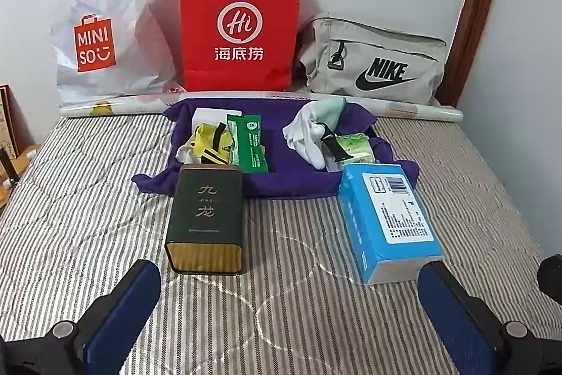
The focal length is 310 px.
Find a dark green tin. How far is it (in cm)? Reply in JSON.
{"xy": [206, 218], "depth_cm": 31.2}
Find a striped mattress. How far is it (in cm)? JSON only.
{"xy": [273, 329], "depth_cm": 29.5}
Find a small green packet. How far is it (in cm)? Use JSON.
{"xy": [357, 147], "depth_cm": 48.7}
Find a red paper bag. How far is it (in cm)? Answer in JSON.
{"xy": [239, 25], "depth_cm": 53.7}
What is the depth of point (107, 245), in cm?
33.7
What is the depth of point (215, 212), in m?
0.320
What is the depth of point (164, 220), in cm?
37.9
